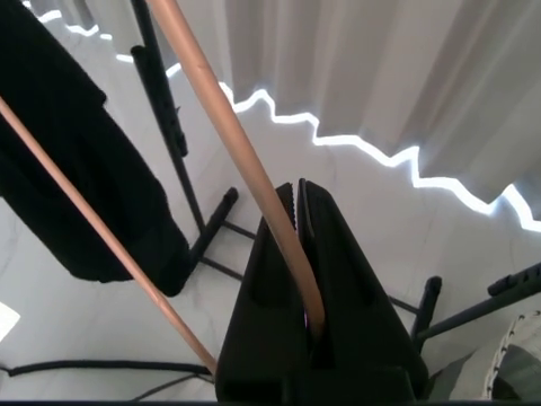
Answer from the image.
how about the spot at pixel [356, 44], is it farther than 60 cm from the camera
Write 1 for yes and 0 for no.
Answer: 1
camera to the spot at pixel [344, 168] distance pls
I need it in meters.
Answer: The depth of the spot at pixel [344, 168] is 1.325 m.
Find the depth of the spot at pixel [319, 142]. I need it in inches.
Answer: The distance from the camera to the spot at pixel [319, 142] is 53.0 in.
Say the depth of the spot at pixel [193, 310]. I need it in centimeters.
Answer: The estimated depth of the spot at pixel [193, 310] from the camera is 112.9 cm.
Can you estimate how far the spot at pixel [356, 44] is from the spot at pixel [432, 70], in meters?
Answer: distance from the spot at pixel [432, 70] to the spot at pixel [356, 44] is roughly 0.207 m
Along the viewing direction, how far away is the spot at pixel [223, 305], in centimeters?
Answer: Measured from the camera, the spot at pixel [223, 305] is 113.4 cm away.
